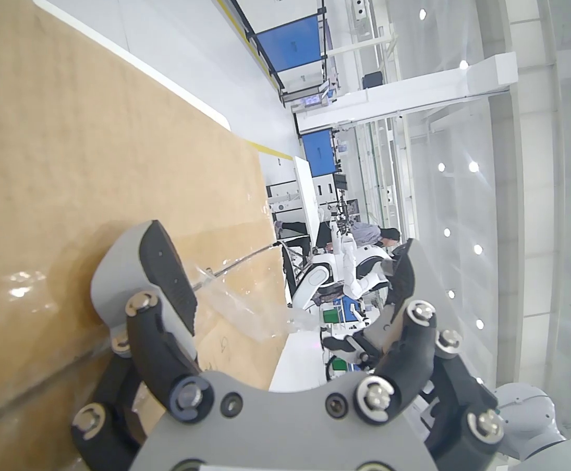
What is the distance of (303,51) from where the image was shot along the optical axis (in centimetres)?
413.6

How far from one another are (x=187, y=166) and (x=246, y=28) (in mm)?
4236

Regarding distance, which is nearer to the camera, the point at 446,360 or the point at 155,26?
the point at 446,360

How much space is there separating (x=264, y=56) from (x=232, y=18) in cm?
130.9

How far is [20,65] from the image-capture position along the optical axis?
0.069 m

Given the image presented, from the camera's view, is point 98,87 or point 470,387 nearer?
point 470,387

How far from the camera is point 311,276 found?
2026mm

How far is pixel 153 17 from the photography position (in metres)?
1.394

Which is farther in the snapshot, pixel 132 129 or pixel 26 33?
pixel 132 129

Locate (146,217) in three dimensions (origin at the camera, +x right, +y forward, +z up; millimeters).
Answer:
(-68, 121, 9)

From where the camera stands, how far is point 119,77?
108 mm

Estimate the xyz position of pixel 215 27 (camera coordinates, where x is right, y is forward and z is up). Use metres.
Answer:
(-0.697, 2.335, 2.064)

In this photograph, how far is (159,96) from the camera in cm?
13.5

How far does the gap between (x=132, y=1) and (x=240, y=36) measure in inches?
89.35

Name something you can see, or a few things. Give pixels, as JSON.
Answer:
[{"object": "cardboard", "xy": [49, 164]}, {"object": "lifted tape", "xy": [244, 312]}]

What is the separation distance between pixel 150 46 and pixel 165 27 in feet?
1.001

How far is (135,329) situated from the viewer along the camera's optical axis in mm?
71

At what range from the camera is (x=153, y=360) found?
67 millimetres
